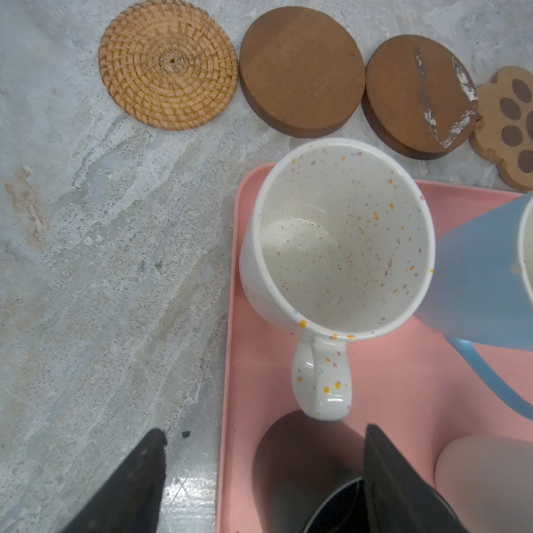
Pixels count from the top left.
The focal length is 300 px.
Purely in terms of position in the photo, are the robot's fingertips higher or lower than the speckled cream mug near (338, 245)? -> In the photo, the robot's fingertips appear lower than the speckled cream mug near (338, 245).
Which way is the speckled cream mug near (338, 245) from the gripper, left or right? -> To grasp the speckled cream mug near (338, 245), the jaws have to slide right.
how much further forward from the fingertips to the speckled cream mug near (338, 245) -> The forward distance from the fingertips along the tool axis to the speckled cream mug near (338, 245) is 149 millimetres.
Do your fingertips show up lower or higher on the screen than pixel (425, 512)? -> In the 2D image, the fingertips appear higher than pixel (425, 512).
